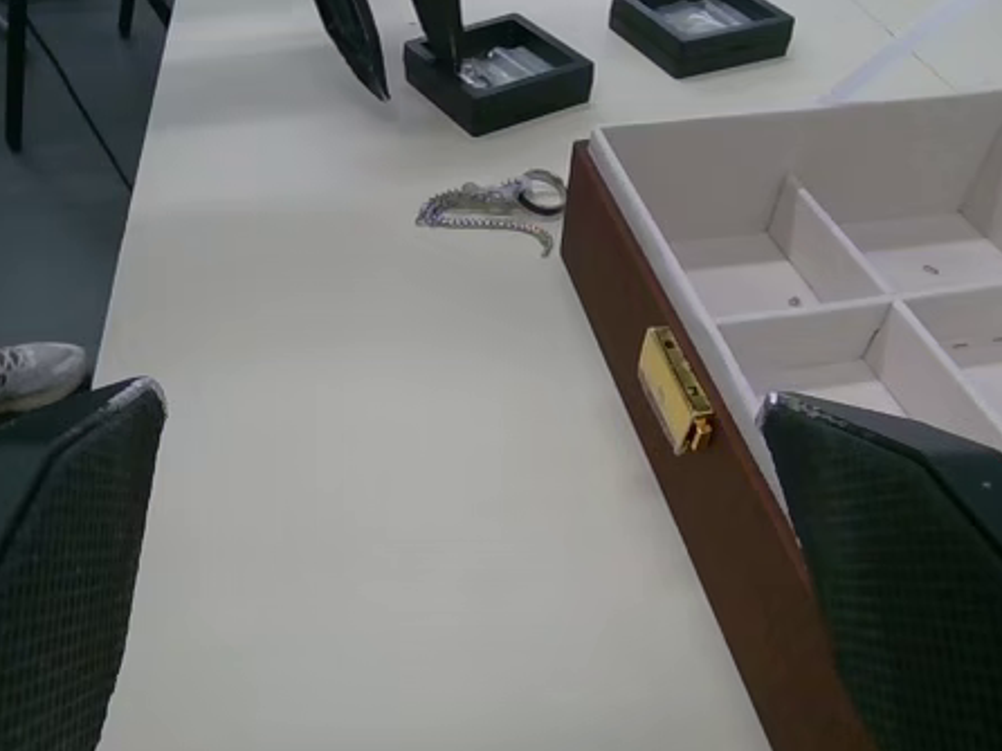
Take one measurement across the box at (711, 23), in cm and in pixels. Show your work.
Real size ≈ 8.0 cm
Edges: (625, 38), (783, 11)
Size in the image = √((783 - 625)² + (38 - 11)²) = 160 px
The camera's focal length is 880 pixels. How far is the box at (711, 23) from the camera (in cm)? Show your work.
Depth = focal length · real size / size in the image = 880 · 8.0 / 160 = 44.0 cm
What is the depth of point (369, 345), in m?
0.31
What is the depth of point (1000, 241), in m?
0.32
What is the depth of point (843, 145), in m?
0.31
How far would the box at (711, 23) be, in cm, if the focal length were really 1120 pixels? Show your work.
Depth = focal length · real size / size in the image = 1120 · 8.0 / 160 = 56.0 cm
